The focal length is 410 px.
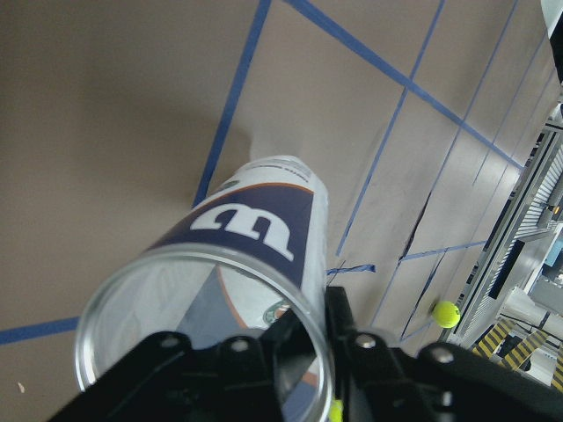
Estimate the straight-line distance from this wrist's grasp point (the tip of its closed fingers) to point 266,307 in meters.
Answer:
0.043

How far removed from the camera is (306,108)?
34.2cm

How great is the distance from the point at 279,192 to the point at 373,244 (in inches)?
16.23

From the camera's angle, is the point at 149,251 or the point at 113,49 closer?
the point at 149,251

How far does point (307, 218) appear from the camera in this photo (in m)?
0.181

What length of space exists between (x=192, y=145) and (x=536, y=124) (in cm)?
107.1

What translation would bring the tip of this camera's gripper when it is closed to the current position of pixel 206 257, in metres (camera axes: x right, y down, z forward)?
(-0.037, -0.024, -0.030)

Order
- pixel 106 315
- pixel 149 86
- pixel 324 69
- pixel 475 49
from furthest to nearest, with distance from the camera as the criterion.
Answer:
pixel 475 49 → pixel 324 69 → pixel 149 86 → pixel 106 315

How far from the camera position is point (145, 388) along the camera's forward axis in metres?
0.093

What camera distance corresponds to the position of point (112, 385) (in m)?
0.090

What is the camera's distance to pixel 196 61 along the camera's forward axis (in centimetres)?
24.5

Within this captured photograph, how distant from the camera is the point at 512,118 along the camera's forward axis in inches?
33.66

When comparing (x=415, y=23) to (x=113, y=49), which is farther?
(x=415, y=23)

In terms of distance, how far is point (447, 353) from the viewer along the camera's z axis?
10.4cm

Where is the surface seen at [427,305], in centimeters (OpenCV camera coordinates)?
(33.8, 23.3, 99.9)

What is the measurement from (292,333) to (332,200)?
32.7cm

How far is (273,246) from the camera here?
0.467 ft

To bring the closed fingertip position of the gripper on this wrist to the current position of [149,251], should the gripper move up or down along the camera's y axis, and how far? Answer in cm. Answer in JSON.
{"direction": "up", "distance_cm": 2.5}

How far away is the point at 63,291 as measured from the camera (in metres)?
0.244

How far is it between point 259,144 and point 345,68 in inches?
4.34

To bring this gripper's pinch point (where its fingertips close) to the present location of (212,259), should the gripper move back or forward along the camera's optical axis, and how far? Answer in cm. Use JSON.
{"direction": "back", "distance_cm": 2.9}

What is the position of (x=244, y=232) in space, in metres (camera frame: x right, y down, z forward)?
(-0.016, 0.008, 0.143)

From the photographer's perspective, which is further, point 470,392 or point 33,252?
point 33,252

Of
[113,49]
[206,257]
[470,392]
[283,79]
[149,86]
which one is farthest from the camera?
[283,79]

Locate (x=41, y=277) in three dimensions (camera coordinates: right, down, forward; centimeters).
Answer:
(-13.9, 3.8, 23.0)

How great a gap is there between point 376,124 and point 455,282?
2.732 ft

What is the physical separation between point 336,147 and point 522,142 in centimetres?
83.7
